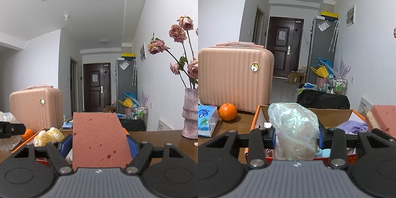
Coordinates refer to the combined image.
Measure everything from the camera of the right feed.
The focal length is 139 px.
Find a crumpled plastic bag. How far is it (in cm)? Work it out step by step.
Position in the image: (294, 127)
Edges: (275, 132), (319, 131)
Span in the image = √((319 − 275)² + (132 − 131)²) = 44 px
Real span ≈ 3.6 cm
Distance from the camera = focal length × real span ÷ span in the image = 139 × 3.6 ÷ 44 = 11.4 cm
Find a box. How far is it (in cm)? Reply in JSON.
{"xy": [338, 115], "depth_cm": 46.4}
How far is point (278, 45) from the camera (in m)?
4.609
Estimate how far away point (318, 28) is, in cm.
280.7
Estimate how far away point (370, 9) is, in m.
1.323
